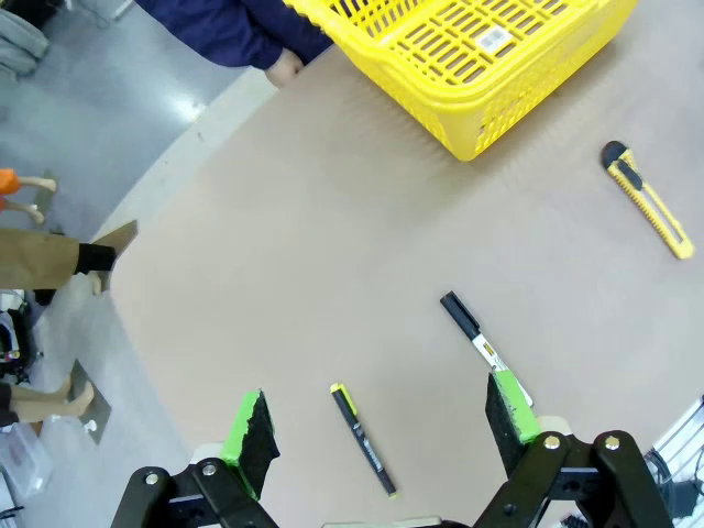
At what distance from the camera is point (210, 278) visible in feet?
1.525

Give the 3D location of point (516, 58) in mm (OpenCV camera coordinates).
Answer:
(96, -121, 194)

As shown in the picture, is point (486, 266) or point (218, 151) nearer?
point (486, 266)

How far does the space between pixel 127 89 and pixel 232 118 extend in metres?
0.940

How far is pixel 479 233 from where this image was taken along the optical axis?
377 millimetres

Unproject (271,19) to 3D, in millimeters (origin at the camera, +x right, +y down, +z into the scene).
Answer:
(-132, -414, 564)

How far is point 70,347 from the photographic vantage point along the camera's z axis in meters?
1.755

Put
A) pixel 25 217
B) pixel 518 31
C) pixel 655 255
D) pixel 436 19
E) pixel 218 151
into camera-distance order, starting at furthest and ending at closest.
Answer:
pixel 25 217
pixel 218 151
pixel 436 19
pixel 518 31
pixel 655 255

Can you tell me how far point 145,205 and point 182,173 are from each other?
25.1cm

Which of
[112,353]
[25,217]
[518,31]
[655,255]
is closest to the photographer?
[655,255]

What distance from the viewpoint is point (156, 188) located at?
65.93 inches

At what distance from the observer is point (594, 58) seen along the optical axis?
354mm

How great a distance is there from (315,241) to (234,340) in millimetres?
149

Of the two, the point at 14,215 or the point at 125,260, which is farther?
the point at 14,215

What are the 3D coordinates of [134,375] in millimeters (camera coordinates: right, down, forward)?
(-972, 483, 1571)

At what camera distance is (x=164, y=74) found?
1.810 m

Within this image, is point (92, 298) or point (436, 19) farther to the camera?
point (92, 298)

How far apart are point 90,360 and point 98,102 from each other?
1.554 metres

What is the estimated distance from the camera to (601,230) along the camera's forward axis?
1.113ft

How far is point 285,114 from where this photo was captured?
460 mm

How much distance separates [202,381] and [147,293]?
149mm

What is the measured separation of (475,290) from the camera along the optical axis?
1.219ft

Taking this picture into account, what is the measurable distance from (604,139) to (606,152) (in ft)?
0.070
